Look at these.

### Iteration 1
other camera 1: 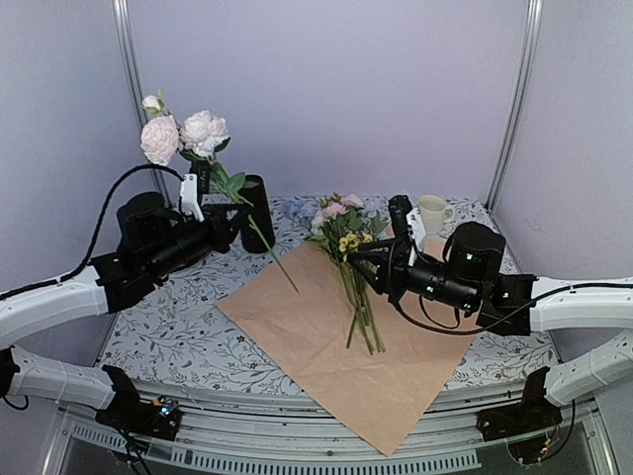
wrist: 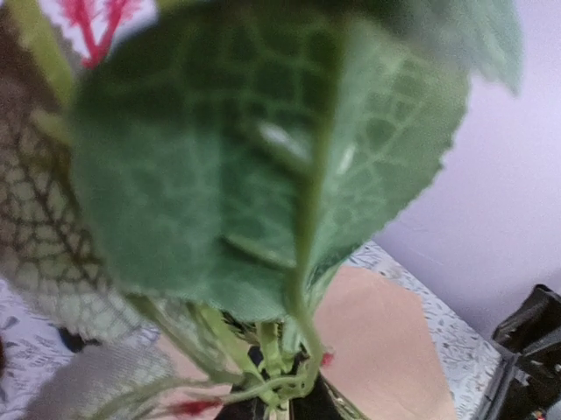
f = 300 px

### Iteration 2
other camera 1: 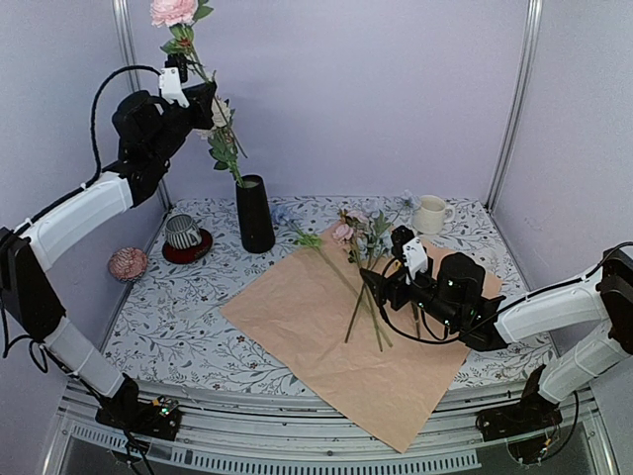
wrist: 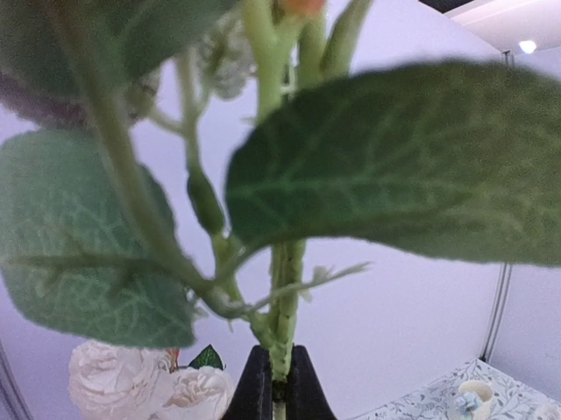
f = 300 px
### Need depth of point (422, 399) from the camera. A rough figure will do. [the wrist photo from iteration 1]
The camera depth at point (422, 399) is 41 cm.

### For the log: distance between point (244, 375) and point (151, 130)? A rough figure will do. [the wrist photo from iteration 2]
The distance of point (244, 375) from point (151, 130) is about 37 cm.

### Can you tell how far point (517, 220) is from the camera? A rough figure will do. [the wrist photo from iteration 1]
Looking through the camera, point (517, 220) is about 57 cm away.

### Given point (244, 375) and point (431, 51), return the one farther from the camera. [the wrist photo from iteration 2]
In terms of distance to the camera, between point (244, 375) and point (431, 51) the larger belongs to point (431, 51).

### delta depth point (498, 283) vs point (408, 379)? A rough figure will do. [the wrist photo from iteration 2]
From the camera, point (498, 283) is more distant than point (408, 379) by 9 cm.

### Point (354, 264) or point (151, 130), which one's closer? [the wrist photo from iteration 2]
Between point (151, 130) and point (354, 264), the one more in the foreground is point (151, 130).

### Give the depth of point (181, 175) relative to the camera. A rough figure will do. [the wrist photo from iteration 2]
The distance from the camera to point (181, 175) is 39 cm.

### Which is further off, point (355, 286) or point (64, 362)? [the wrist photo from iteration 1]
Out of point (355, 286) and point (64, 362), the one further from the camera is point (355, 286).

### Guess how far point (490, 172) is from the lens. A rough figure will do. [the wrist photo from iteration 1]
Point (490, 172) lies at roughly 62 cm from the camera.

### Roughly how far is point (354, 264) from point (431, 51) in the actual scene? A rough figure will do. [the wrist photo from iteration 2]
Point (354, 264) and point (431, 51) are 48 cm apart.

